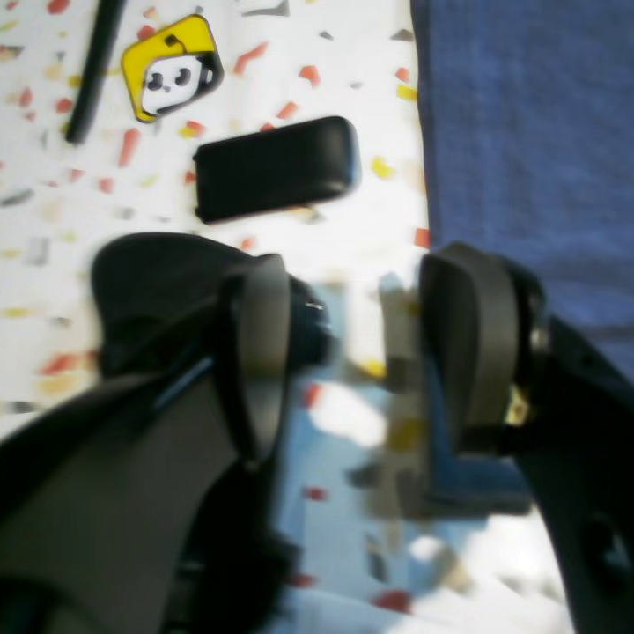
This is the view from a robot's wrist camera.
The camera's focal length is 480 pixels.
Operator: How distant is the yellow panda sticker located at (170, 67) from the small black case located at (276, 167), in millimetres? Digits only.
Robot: 92
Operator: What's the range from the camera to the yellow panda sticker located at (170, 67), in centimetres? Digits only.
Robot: 24
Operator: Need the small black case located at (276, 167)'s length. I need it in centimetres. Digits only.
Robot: 7
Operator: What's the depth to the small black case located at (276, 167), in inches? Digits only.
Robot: 8
